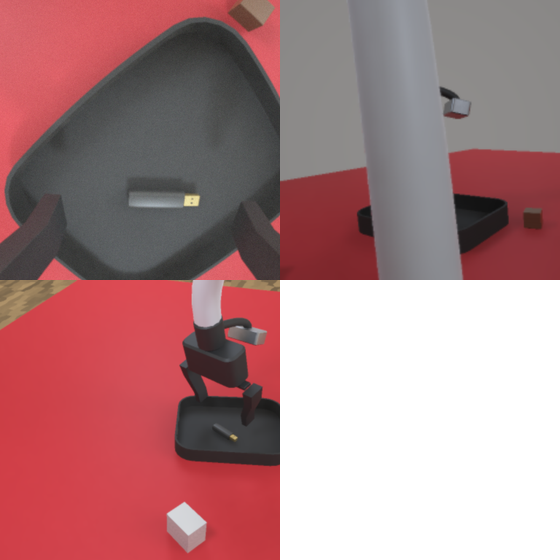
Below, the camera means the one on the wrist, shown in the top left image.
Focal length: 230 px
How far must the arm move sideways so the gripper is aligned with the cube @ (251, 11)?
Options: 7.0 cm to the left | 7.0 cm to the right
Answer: 7.0 cm to the right
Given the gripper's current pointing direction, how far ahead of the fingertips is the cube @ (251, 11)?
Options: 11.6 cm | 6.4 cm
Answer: 6.4 cm
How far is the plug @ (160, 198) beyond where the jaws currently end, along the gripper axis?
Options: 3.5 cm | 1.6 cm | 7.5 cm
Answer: 3.5 cm
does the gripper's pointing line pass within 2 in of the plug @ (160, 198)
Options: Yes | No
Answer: Yes
